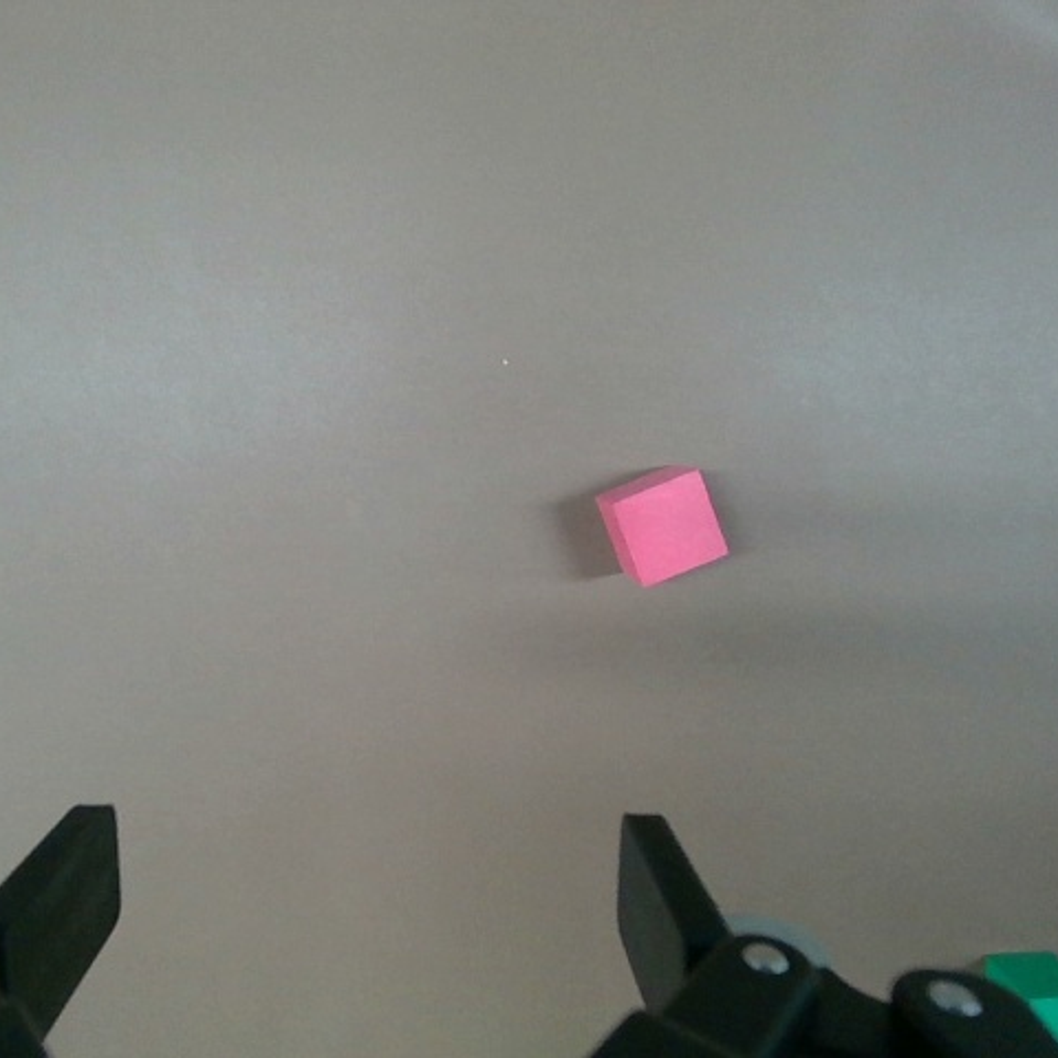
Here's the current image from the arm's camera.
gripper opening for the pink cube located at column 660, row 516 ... 6.5 centimetres
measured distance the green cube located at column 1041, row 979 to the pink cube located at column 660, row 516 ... 45.1 centimetres
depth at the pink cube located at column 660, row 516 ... 54.5 centimetres
